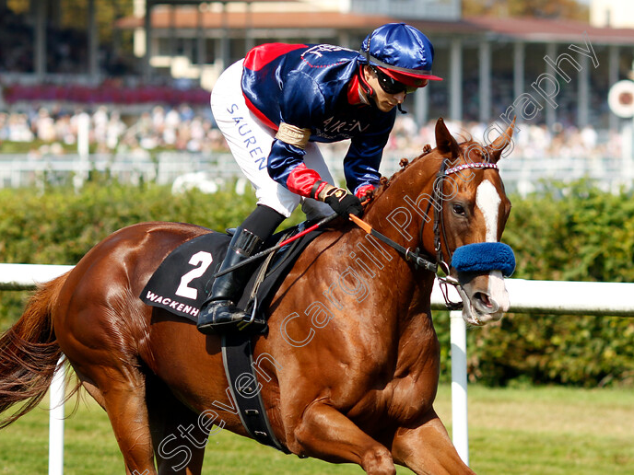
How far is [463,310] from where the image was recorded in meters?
5.45

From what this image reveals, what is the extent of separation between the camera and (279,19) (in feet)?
235

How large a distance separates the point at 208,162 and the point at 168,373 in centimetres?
2271

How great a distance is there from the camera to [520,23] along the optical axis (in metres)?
76.1

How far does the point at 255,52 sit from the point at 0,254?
27.4 ft

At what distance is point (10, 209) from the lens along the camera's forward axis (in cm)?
1502

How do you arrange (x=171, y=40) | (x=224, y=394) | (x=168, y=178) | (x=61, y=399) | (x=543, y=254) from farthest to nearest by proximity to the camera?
(x=171, y=40)
(x=168, y=178)
(x=543, y=254)
(x=61, y=399)
(x=224, y=394)

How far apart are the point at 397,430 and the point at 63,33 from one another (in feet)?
211

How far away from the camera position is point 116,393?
7109 millimetres

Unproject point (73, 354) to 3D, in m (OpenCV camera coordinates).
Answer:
(-0.93, 0.45, 7.42)

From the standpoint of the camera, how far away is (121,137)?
42860mm

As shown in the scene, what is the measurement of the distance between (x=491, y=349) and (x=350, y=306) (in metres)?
7.19

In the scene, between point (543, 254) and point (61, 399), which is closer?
point (61, 399)

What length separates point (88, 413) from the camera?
39.7ft

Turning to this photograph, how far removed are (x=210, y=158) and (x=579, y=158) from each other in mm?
6243

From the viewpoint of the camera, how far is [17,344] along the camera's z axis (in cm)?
783

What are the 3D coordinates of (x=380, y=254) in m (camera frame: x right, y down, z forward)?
(0.20, 0.05, 6.04)

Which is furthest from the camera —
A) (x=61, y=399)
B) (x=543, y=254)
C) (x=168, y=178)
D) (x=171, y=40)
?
(x=171, y=40)

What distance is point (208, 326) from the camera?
630 centimetres

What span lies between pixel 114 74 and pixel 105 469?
58.8 m

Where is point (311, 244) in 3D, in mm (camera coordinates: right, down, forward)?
(-20, 23, 6414)

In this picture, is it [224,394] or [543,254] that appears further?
[543,254]
